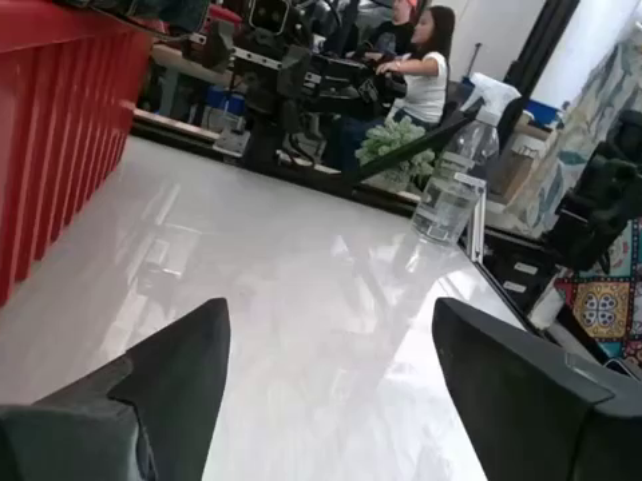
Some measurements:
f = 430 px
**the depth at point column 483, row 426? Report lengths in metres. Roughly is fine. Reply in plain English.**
The z-distance from the camera to point column 483, row 426 is 0.09 m.

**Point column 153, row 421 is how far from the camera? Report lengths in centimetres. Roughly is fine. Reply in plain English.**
Point column 153, row 421 appears at a camera distance of 6 cm.

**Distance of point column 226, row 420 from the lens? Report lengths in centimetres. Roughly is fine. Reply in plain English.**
The camera sees point column 226, row 420 at a depth of 26 cm.

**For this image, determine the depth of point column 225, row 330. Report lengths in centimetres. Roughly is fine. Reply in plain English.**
From the lens, point column 225, row 330 is about 10 cm away.

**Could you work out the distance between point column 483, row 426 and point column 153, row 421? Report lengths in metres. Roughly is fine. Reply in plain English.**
From point column 483, row 426 to point column 153, row 421 it is 0.06 m.

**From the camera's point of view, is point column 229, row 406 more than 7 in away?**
yes

